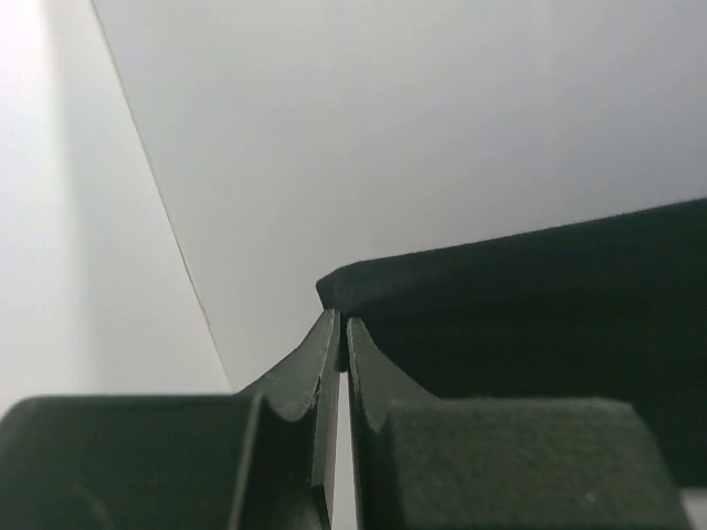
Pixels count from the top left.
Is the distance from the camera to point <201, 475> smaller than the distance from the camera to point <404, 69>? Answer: yes
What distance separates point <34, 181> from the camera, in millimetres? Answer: 346
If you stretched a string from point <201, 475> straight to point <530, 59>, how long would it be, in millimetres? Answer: 376
